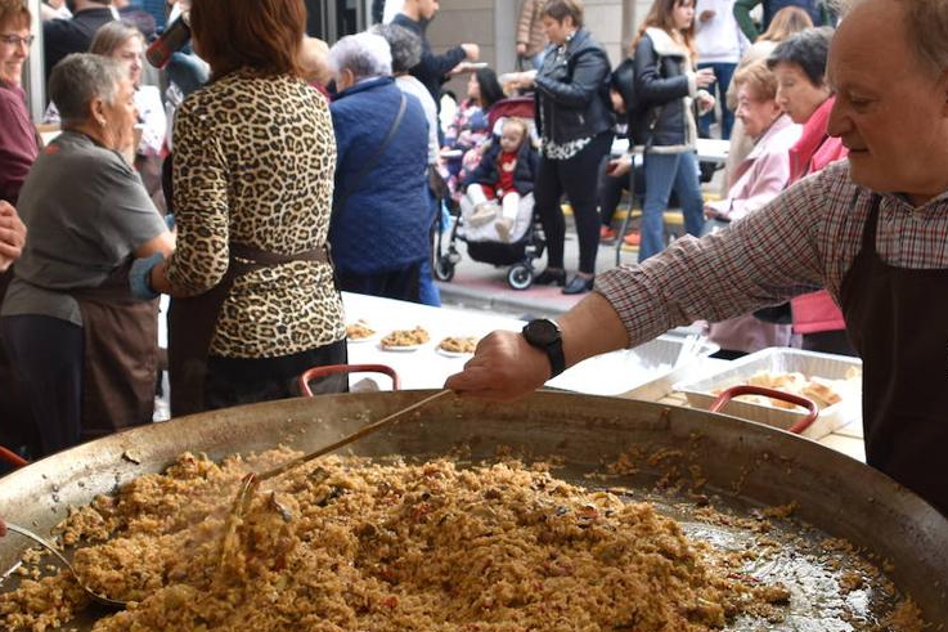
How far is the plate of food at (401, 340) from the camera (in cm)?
404.7
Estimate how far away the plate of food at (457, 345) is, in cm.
394.3
